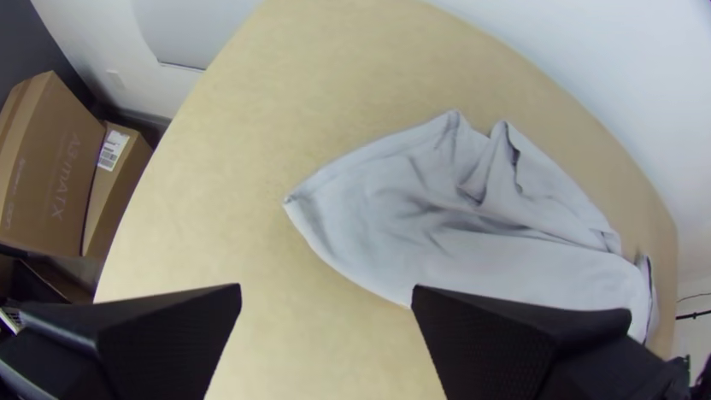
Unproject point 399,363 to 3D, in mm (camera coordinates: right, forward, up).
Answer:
(38, 209, -130)

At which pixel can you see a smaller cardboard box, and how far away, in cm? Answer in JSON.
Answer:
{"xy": [116, 182], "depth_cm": 78.6}

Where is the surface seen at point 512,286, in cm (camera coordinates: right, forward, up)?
(15.6, 25.2, -8.2)

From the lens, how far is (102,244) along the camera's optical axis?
0.769 meters

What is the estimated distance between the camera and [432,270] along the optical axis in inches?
9.10

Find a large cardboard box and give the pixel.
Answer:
(47, 170)

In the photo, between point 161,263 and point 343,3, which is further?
point 343,3

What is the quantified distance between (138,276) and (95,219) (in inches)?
34.64

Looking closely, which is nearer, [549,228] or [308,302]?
[308,302]

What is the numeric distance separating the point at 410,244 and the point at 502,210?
110mm

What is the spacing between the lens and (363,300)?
0.718 ft

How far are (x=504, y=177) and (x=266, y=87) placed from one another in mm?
255

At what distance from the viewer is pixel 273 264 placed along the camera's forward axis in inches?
8.28

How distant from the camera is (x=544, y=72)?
424 millimetres

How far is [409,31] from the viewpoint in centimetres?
33.2

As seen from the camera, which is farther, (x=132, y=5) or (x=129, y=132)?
(x=129, y=132)

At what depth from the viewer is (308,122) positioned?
25.4cm

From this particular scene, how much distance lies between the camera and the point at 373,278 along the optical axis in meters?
0.219

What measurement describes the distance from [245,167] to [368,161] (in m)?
0.102
